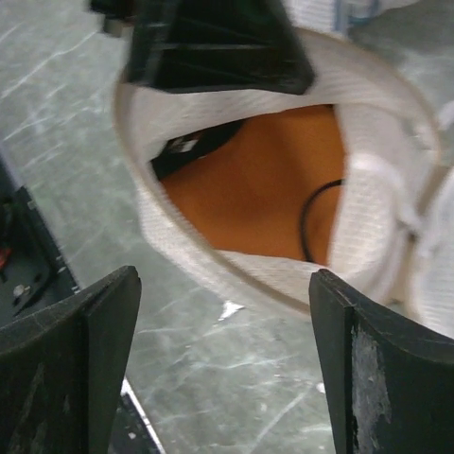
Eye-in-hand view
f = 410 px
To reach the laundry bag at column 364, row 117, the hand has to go right.
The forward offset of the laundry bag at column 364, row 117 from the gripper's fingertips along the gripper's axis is 3.8 in.
